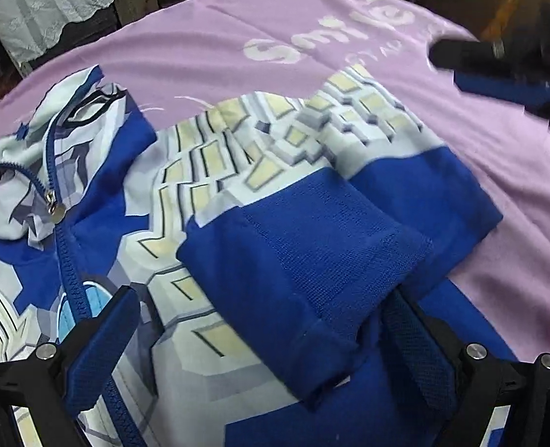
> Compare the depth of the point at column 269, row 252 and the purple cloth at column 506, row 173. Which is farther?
the purple cloth at column 506, row 173
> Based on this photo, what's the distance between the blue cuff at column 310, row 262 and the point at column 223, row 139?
~10.7 cm
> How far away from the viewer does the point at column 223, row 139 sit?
~18.7 cm
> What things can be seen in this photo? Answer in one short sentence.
A blue, white and yellow patterned garment with a zipper lies on a pinkish-purple cloth, with dark gripper parts at the edges.
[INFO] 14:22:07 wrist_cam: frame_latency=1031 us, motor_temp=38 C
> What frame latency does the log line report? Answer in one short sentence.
The log line reports a frame latency of 1031 us.
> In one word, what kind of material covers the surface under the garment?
Cloth
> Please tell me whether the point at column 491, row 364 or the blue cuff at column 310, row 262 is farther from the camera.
the blue cuff at column 310, row 262
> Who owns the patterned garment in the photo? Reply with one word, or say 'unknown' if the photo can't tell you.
Unknown
